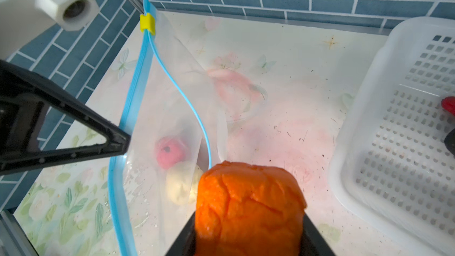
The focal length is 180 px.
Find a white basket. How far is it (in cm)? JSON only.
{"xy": [398, 178], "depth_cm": 27.8}
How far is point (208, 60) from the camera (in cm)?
48.5
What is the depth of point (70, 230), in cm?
42.4
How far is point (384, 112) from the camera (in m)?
0.314
